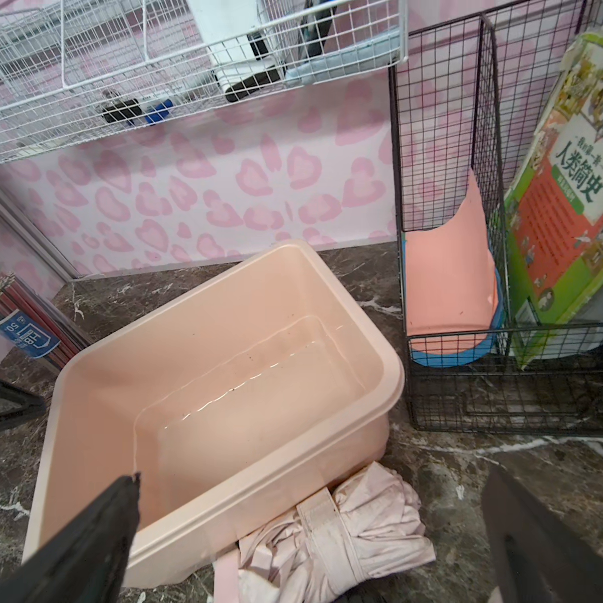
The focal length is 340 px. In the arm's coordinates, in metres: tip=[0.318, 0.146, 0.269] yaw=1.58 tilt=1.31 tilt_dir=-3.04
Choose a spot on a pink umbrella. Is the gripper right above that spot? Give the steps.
Pink umbrella: pixel (358, 526)
Going straight down, the gripper lands: below the image
Offset right in the image ≈ -0.018 m
Offset up in the image ≈ 0.050 m
Image right, in the arm's axes = (cos(yaw), sin(yaw)) = (cos(1.58), sin(1.58)) = (-0.009, 1.000)
Image up, in the arm's axes = (-sin(yaw), cos(yaw)) = (-1.000, -0.009)
Move = offset right · image right + offset up · image up = -0.018 · (-0.009, 1.000) + 0.050 · (-1.000, -0.009) = (-0.050, -0.018) m
Target = tip + move = (0.318, 0.146) + (-0.050, -0.018) = (0.268, 0.128) m
Length of the move = √((-0.050)² + (-0.018)²) = 0.053 m
Lined up (within 0.02 m)? 0.053 ≥ 0.02, so no
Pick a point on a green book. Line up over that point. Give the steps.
Green book: pixel (597, 182)
Going straight down, the gripper lands: below the image
Offset right in the image ≈ 0.223 m
Offset up in the image ≈ 0.230 m
Image right, in the arm's axes = (cos(yaw), sin(yaw)) = (cos(1.58), sin(1.58)) = (-0.009, 1.000)
Image up, in the arm's axes = (-sin(yaw), cos(yaw)) = (-1.000, -0.009)
Move = offset right · image right + offset up · image up = 0.223 · (-0.009, 1.000) + 0.230 · (-1.000, -0.009) = (-0.232, 0.221) m
Target = tip + move = (0.318, 0.146) + (-0.232, 0.221) = (0.086, 0.367) m
Length of the move = √((-0.232)² + 0.221²) = 0.320 m
Lined up before the move (within 0.02 m)? 0.320 ≥ 0.02, so no
